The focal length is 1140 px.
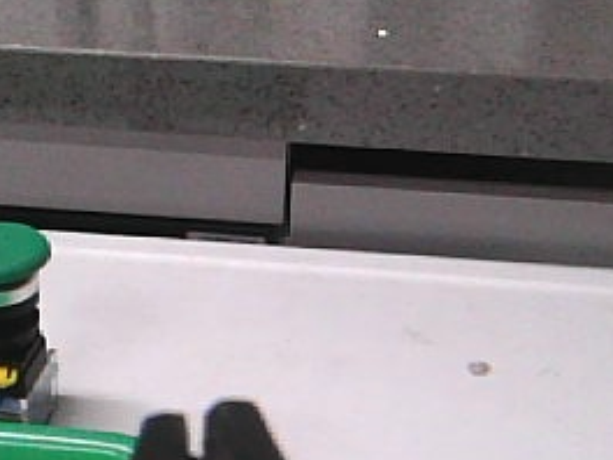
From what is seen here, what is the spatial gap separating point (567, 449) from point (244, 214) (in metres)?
0.200

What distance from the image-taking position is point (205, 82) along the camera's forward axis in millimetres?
515

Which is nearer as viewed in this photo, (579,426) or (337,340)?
(579,426)

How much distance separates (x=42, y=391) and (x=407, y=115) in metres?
0.208

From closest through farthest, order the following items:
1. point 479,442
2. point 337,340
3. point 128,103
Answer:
point 479,442, point 337,340, point 128,103

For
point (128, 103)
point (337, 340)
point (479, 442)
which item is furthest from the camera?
point (128, 103)

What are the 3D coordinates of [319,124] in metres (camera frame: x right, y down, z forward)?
(0.006, -0.048, 0.522)

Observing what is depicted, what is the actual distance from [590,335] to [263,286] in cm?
14.2

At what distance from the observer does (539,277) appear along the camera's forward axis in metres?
0.547

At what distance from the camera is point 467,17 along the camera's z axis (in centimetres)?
58.0

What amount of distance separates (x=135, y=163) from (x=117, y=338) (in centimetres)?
10.6

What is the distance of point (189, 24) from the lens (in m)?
0.554

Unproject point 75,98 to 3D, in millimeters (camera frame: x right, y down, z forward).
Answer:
(-107, -61, 522)

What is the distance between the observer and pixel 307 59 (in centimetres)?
51.7

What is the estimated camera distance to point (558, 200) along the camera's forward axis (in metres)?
0.549

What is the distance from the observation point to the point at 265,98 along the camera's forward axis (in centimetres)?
51.8

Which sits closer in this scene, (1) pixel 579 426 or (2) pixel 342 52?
(1) pixel 579 426

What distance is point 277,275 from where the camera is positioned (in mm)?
535

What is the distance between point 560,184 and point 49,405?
0.263m

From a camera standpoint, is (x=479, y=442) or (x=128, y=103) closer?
(x=479, y=442)

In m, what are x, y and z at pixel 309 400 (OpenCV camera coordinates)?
(0.001, 0.066, 0.451)

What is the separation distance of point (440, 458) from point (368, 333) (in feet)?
0.269

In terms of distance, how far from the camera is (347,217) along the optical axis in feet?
1.842
